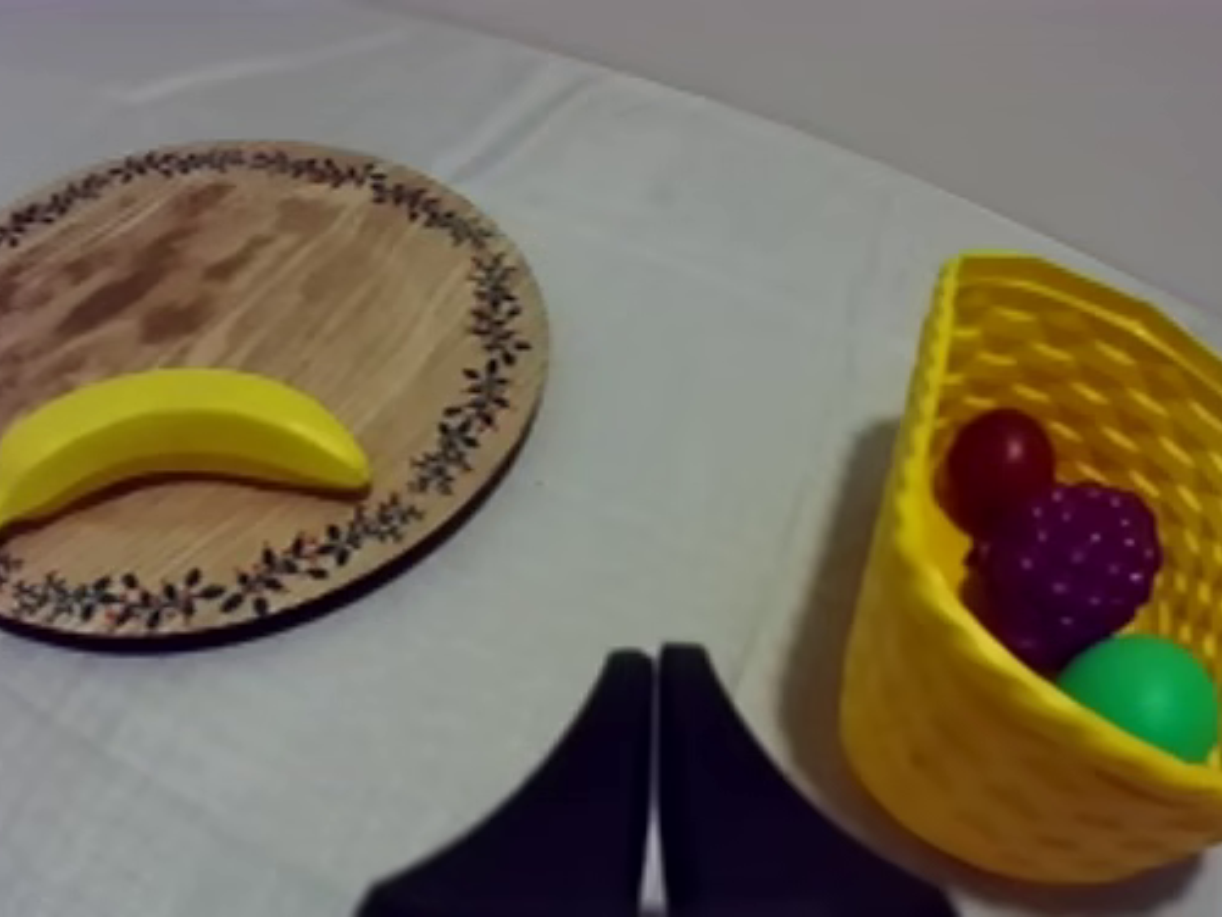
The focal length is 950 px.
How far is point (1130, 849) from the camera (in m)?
0.230
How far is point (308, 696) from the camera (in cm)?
26.7
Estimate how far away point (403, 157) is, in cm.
47.9
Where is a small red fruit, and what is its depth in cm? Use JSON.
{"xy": [998, 464], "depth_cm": 35.9}
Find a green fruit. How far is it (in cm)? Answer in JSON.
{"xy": [1147, 688], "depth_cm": 27.2}
